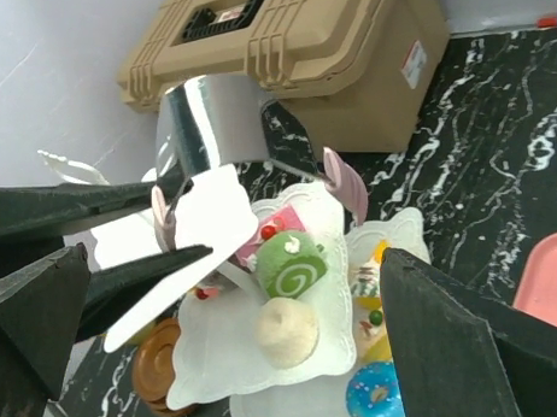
To keep clear of the blue doughnut, which way should the gripper head, left or right, from the camera's view? left
Does dragging the blue doughnut leftward take it away from the middle of the image? no
